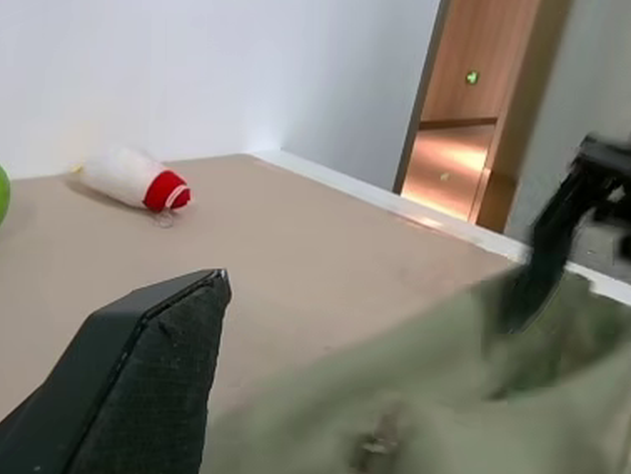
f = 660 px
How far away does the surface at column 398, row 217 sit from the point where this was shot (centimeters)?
roughly 84 centimeters
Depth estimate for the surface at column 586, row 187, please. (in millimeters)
roughly 240 millimeters
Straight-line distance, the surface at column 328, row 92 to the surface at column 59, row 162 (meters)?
roughly 0.47 meters
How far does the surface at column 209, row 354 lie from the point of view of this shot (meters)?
roughly 0.10 meters
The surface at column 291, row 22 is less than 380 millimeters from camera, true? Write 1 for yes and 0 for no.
0
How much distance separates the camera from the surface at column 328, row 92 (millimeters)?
roughly 1060 millimeters
